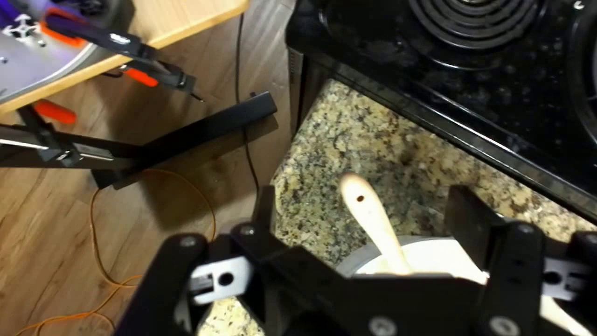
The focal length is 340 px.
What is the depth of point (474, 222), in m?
0.14
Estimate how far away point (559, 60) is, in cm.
36.4
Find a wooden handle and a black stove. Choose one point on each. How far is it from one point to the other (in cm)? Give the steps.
Wooden handle: at (361, 199), depth: about 24.1 cm
Black stove: at (490, 59), depth: about 35.9 cm
Difference in the image plane: about 20.7 cm
Depth difference = 35.9 - 24.1 = 11.8 cm
Straight-line distance = sqrt(difference in the image plane^2 + depth difference^2) = sqrt(20.7^2 + 11.8^2) = 23.8 cm
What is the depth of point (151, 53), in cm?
34.2
